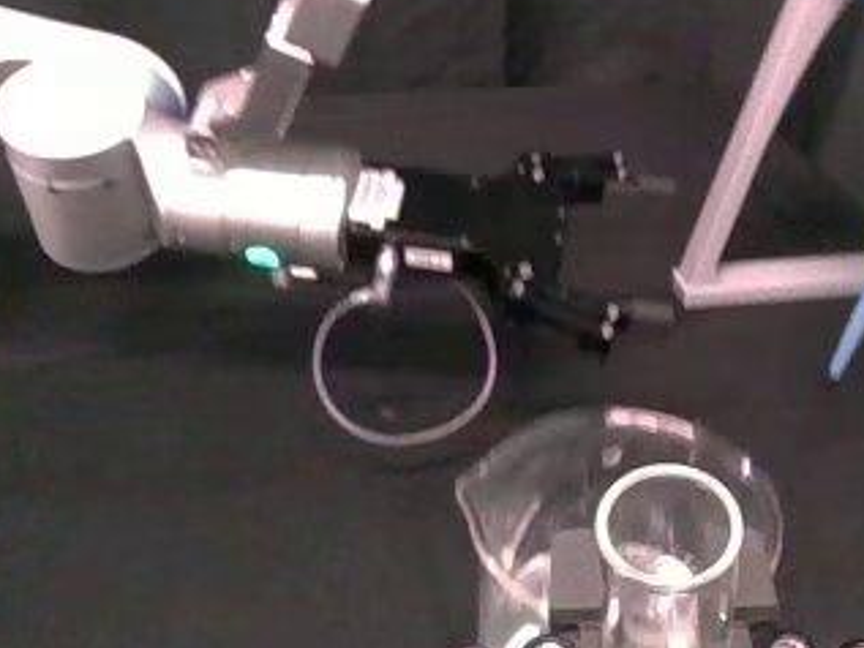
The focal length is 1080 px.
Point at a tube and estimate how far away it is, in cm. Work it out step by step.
Location: (666, 518)
Edges: (603, 622), (729, 622)
Apparent size = 729 - 603 = 126 px
Real size: about 1.6 cm
Distance from the camera = focal length * real size / apparent size = 1080 * 1.6 / 126 = 13.7 cm
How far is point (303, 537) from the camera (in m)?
0.463
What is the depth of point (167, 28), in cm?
85.2
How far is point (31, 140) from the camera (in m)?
0.438
